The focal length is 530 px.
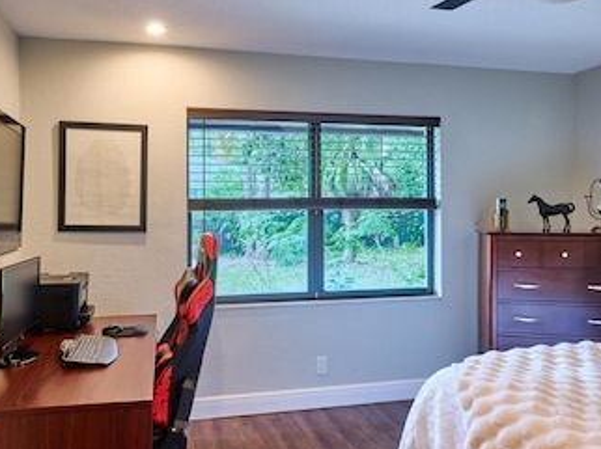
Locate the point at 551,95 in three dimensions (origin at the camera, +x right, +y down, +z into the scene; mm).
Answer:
(1954, -1014, 4234)

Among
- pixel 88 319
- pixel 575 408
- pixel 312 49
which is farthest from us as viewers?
pixel 312 49

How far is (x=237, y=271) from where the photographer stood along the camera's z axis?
3608 mm

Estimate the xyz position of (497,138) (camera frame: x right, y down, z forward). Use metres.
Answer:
(1.48, -0.66, 4.09)

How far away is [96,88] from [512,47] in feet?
8.92

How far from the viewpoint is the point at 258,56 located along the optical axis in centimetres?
353

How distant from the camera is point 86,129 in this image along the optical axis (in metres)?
3.19

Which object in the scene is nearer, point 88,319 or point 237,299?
point 88,319

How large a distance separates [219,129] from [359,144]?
1024 mm

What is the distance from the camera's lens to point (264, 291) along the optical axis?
12.0 feet

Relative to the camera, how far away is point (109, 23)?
2907mm

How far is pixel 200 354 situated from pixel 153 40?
6.63 feet

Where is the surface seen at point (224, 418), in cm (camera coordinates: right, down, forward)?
(-51, 127, 345)

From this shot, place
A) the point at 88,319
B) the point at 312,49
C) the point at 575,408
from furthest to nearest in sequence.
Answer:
the point at 312,49 > the point at 88,319 > the point at 575,408

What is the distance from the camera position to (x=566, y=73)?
425cm

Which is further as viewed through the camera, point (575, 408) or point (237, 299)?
point (237, 299)

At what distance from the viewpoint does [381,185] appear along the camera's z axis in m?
3.89

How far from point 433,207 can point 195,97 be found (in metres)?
1.90

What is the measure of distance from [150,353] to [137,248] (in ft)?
3.67

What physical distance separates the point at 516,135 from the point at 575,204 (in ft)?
2.41

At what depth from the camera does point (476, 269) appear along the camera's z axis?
402cm

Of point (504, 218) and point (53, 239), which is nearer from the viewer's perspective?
point (53, 239)

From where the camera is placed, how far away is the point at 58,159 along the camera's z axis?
10.4 feet
